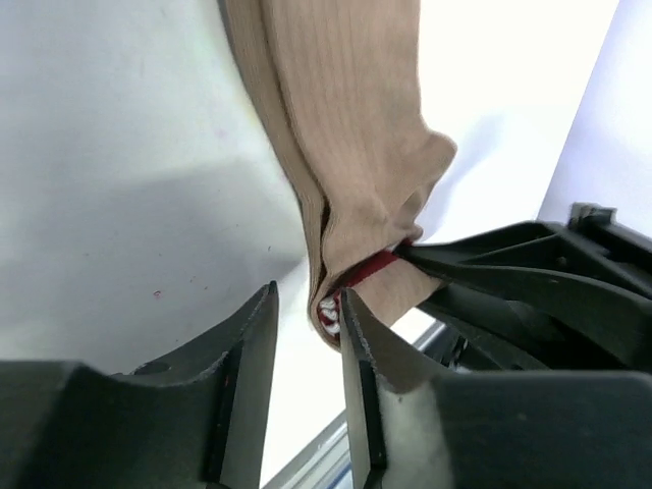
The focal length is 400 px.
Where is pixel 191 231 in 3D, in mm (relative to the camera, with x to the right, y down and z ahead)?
(-40, -5, 118)

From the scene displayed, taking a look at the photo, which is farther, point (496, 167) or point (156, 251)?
point (496, 167)

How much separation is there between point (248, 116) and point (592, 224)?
0.17 metres

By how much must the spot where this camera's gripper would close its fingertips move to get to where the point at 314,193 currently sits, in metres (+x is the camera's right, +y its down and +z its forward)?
(0.002, -0.038, 0.002)

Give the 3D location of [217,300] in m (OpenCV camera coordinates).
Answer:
(-0.037, 0.018, 0.139)

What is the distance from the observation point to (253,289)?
15.1 cm

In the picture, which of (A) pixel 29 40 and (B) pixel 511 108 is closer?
(A) pixel 29 40

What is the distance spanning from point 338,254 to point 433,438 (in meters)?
0.14

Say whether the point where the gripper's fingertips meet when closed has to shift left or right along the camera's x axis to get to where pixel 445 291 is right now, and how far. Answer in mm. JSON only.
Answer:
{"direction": "right", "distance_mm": 69}

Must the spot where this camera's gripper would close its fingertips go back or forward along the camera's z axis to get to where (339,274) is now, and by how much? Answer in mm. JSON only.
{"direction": "forward", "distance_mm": 29}

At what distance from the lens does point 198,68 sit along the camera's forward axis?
0.329 feet

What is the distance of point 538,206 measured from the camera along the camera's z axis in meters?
0.57

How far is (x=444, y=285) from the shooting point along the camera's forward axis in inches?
8.21

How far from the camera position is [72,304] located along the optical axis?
9.9cm

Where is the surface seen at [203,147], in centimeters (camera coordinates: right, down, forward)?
(-3.4, -2.8, 11.1)

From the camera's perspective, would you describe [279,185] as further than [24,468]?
Yes

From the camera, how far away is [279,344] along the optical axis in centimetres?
18.1

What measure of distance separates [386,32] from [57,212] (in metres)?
0.12

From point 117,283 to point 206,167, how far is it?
40 mm

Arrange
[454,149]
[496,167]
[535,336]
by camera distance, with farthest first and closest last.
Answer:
[496,167] → [454,149] → [535,336]

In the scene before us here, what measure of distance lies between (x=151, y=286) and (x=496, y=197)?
33.7cm

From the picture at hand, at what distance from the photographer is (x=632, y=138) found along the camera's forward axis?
1.676 feet

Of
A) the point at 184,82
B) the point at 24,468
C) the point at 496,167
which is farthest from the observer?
the point at 496,167

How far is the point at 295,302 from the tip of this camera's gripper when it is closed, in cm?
2.9

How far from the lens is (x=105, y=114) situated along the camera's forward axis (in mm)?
88

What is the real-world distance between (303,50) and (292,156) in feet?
0.11

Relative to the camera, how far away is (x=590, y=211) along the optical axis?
0.19m
